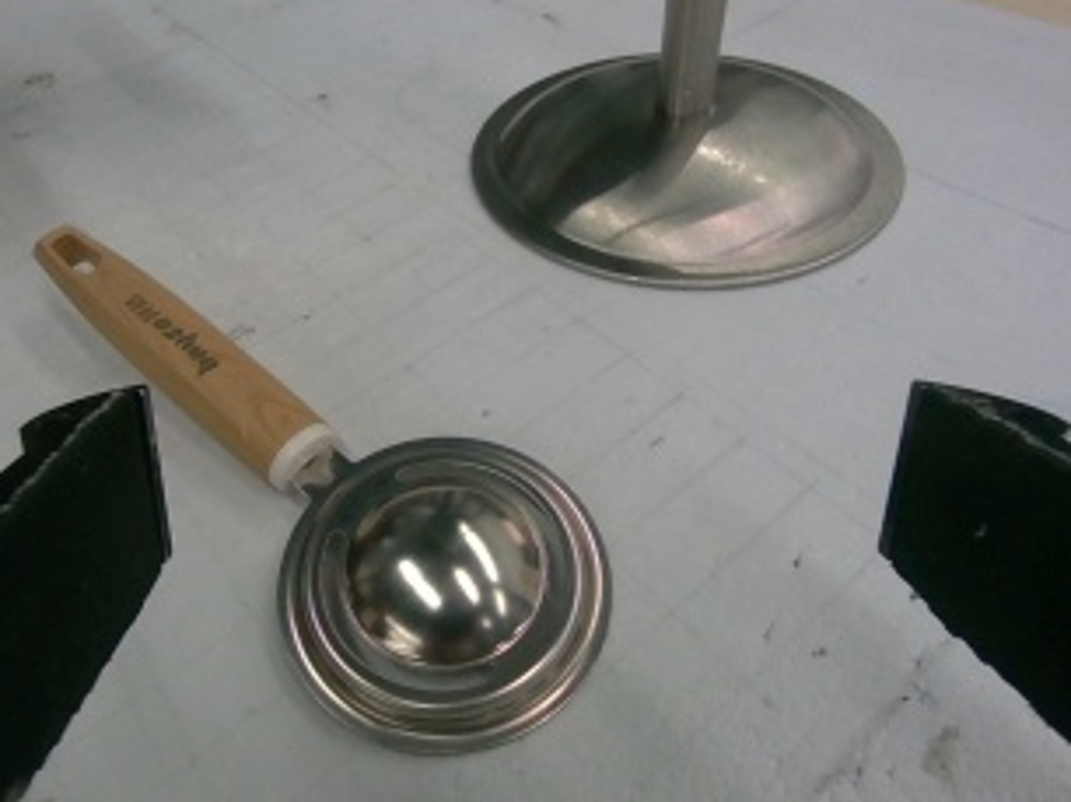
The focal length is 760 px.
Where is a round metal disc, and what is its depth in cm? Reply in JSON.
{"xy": [733, 201], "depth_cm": 24.4}
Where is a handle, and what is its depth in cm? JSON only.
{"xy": [274, 432], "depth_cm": 18.2}
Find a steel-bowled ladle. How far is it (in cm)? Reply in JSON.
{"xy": [442, 597], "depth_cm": 16.1}
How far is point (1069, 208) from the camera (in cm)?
23.3
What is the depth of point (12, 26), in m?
0.428
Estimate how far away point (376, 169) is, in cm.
28.8
